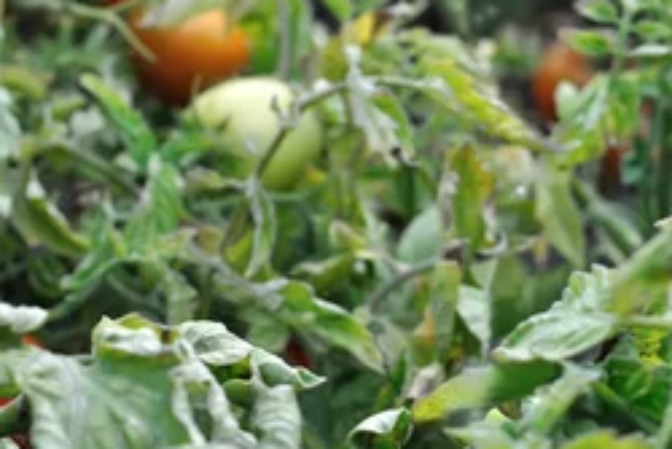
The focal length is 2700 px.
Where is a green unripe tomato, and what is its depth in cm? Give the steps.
Position in the image: (262, 125)
Edge pixels: (208, 90), (313, 162)
Size in pixels = √((313 - 208)² + (162 - 90)²) = 127 px
Physical size ≈ 5.1 cm
Distance = focal length × physical size / size in pixels = 2700 × 5.1 / 127 = 108.4 cm
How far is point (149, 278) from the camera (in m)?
0.946
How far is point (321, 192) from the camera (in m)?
1.026
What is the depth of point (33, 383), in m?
0.699
